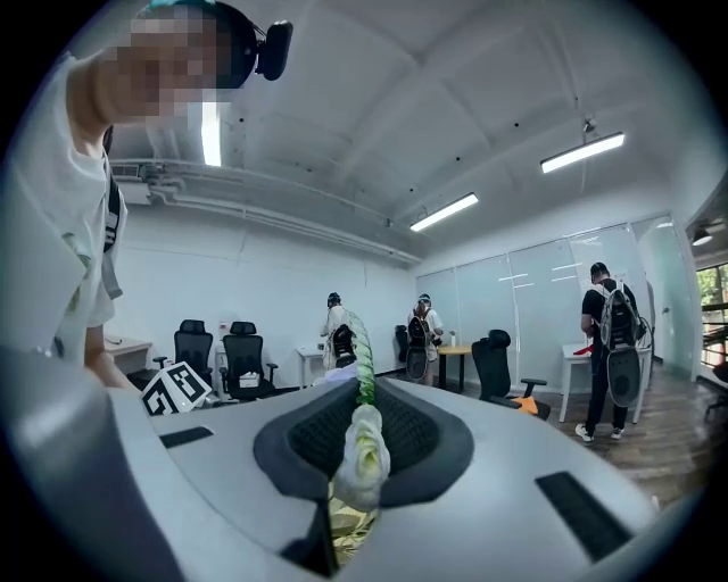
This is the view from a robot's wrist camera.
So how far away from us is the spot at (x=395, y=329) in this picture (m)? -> 4.24m.
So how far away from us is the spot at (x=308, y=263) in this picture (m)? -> 3.25m.
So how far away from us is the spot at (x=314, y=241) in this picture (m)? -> 3.38m.
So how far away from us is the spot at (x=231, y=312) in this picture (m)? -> 2.34m.
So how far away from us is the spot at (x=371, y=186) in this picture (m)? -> 3.29m.
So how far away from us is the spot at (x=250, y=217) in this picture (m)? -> 2.39m.
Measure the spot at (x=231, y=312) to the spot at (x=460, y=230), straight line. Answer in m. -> 4.89m.
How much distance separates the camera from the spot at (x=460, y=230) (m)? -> 3.65m.
